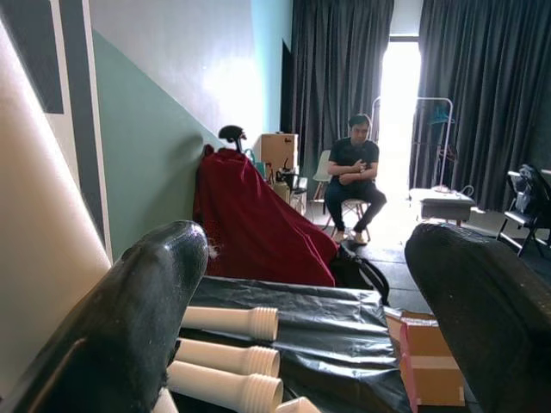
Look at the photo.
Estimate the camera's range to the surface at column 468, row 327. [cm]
7.4
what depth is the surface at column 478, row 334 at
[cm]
7.1
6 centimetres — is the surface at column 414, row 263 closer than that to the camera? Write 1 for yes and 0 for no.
0
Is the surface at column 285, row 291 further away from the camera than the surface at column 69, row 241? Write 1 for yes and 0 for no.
1
